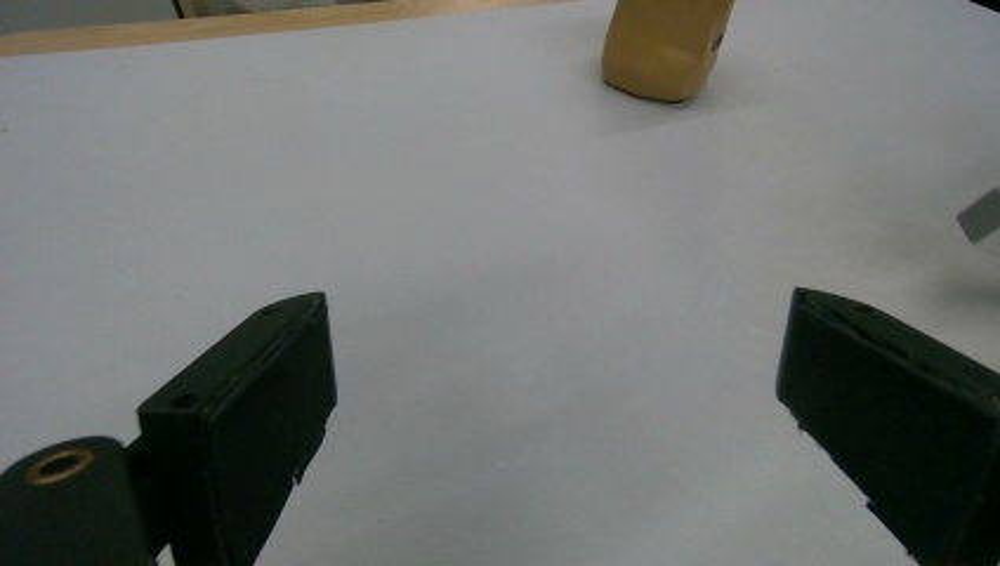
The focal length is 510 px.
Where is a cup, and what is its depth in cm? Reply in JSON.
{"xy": [663, 55], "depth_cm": 28.9}
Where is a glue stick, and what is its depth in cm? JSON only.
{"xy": [977, 215], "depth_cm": 19.4}
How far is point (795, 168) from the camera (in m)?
0.273
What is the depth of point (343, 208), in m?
0.229
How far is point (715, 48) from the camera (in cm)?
29.7
